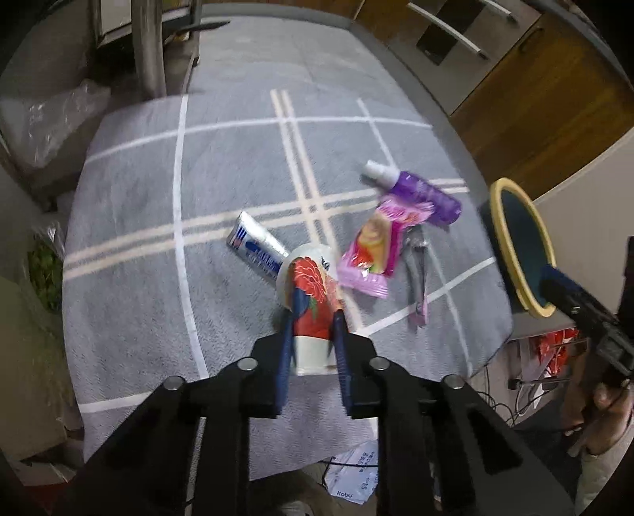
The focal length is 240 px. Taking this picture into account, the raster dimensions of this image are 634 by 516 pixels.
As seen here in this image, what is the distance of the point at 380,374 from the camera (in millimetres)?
73

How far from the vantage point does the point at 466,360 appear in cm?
21.7

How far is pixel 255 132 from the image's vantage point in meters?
0.236

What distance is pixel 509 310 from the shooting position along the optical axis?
10.41 inches

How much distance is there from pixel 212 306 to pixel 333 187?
16.1 centimetres

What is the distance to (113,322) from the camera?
0.450 ft

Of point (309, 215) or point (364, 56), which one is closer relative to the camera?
point (309, 215)

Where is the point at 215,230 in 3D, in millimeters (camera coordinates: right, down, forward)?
(-82, -25, 189)

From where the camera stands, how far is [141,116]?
19.8 cm

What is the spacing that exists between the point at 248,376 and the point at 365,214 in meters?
0.202

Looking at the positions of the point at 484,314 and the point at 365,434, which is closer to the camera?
the point at 365,434

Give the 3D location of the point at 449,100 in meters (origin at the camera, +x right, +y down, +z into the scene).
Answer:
(0.488, -0.574, 0.637)

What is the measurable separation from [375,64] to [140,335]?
1.337 metres

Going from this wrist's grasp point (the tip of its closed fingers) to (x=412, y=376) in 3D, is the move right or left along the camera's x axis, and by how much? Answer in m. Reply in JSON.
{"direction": "right", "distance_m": 0.033}

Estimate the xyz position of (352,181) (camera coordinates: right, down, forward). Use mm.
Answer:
(41, -85, 251)

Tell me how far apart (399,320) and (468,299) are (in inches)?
4.32

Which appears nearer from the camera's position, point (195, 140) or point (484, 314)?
point (195, 140)

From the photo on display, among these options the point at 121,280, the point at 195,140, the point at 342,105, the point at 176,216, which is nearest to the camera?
the point at 121,280

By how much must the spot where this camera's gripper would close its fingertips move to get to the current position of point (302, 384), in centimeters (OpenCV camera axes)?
(-0.8, 5.9, 3.7)

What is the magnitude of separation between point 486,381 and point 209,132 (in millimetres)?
803

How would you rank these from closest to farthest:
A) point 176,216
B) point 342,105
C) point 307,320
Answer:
point 307,320 → point 176,216 → point 342,105

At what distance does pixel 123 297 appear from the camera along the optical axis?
14.7 centimetres

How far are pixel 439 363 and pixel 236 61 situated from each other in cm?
99.7

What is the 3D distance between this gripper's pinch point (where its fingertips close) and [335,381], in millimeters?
77

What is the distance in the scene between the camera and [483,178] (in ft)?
1.987

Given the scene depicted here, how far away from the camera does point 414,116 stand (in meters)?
0.344

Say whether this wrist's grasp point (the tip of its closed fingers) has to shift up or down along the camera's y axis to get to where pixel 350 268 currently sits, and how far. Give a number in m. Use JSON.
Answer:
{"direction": "up", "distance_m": 0.028}
